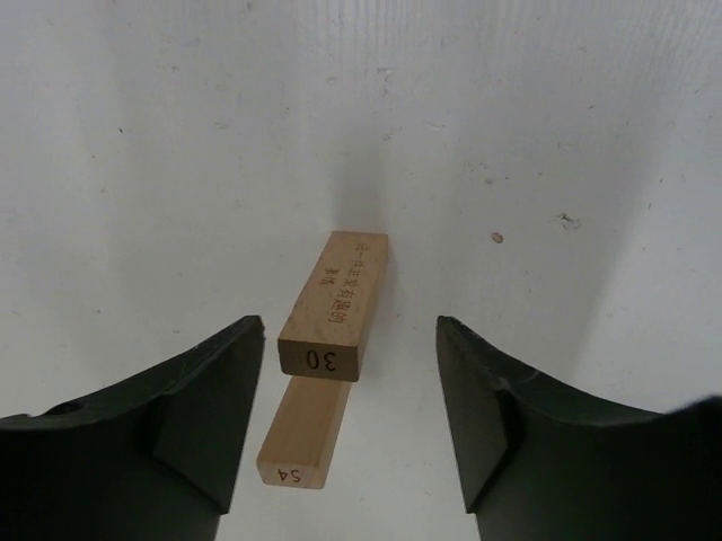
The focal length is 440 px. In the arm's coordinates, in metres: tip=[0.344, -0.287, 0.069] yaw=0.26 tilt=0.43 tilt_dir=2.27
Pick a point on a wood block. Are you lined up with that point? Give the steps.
Wood block: at (324, 335)
Going straight down, the gripper lands at: (346, 324)
Offset right in the picture ≈ -0.002 m
Offset up in the picture ≈ 0.007 m (measured in the arm's xy plane; from this camera angle, the point appears below the landing spot)
Picture right, in the arm's axes = (cos(yaw), sin(yaw)) = (cos(0.26), sin(0.26)) = (0.966, 0.257)
Picture up, in the arm's axes = (-sin(yaw), cos(yaw)) = (-0.257, 0.966)
Move = offset right · picture right + offset up · picture up = -0.002 · (0.966, 0.257) + 0.007 · (-0.257, 0.966) = (-0.004, 0.006) m
Goal = tip + move = (0.344, -0.287) + (-0.004, 0.006) = (0.340, -0.281) m
Distance to move = √((-0.004)² + 0.006²) = 0.007 m
Lined up (within 0.02 m)? 0.007 < 0.02, so yes
